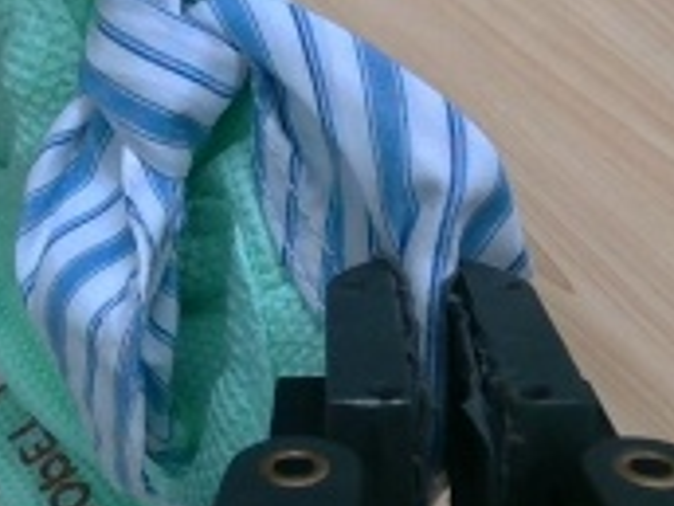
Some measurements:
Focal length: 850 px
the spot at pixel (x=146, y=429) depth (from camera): 0.100 m.
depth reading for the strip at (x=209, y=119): 0.098 m.
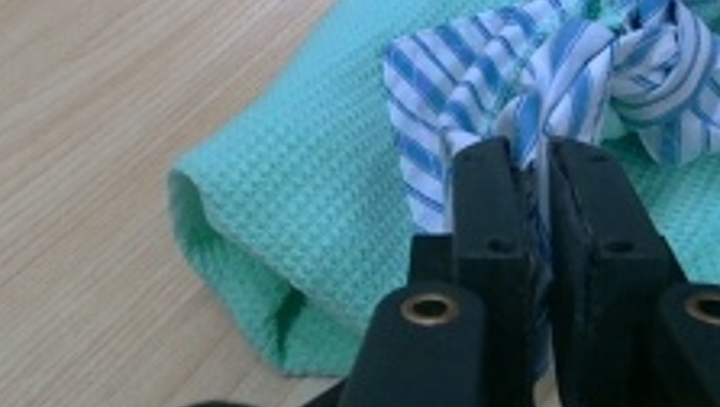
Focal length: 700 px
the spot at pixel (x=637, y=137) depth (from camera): 0.160 m.
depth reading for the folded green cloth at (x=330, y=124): 0.151 m.
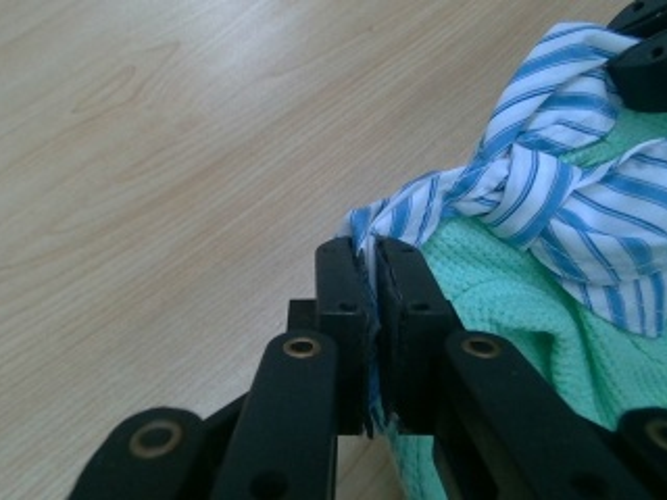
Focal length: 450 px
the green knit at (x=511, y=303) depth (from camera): 0.109 m.
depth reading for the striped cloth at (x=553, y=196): 0.101 m.
